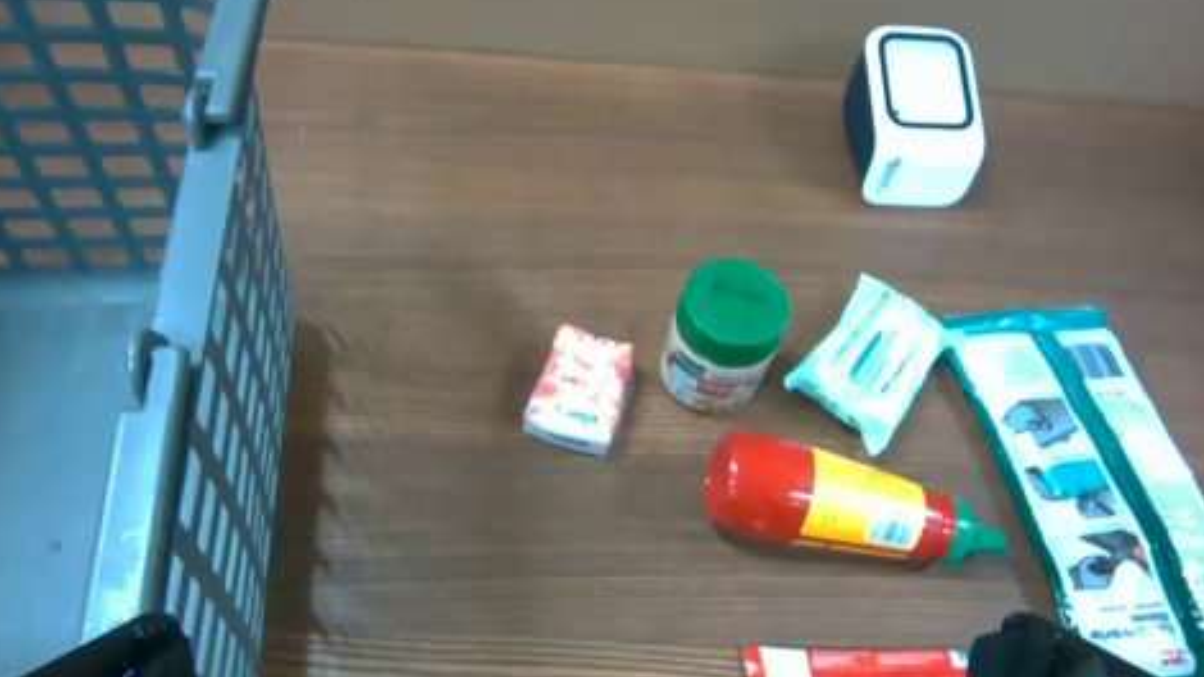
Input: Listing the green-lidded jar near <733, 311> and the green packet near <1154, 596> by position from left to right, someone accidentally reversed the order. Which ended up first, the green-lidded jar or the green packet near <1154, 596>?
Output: the green packet
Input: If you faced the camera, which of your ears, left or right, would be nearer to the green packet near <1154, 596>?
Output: left
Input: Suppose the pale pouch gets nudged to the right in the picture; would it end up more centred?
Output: no
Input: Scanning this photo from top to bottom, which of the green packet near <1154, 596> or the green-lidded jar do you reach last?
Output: the green packet
